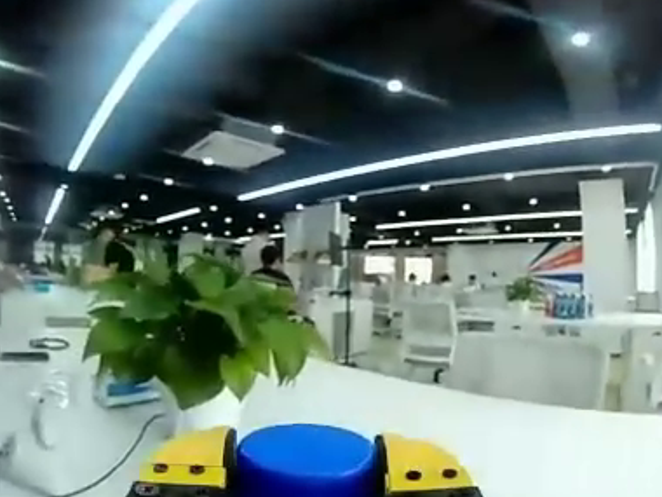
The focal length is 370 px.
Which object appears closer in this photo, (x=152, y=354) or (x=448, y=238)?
(x=152, y=354)

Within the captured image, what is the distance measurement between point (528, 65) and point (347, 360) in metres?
3.43

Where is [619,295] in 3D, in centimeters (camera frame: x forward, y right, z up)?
(348.0, 354.2, -55.1)

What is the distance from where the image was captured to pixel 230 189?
4.95m

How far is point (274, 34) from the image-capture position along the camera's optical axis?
2.45 m

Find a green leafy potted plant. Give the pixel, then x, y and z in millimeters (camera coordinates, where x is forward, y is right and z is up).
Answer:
(190, 330), at (456, -184, -109)

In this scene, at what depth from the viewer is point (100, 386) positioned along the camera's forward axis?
0.61 meters

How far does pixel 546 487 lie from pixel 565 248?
15.808 feet

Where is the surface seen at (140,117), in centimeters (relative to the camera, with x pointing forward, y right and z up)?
(341.5, -202.7, 142.2)

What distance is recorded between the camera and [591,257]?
3753 mm

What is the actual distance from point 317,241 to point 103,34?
354.0 centimetres

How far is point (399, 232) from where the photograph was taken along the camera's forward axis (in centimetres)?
501.3

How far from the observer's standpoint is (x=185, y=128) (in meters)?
3.67

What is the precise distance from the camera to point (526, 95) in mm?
2811

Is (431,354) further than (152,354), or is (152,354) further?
(431,354)

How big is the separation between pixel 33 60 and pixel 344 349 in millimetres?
4337

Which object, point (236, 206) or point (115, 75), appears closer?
point (115, 75)

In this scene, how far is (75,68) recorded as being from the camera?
2405 millimetres
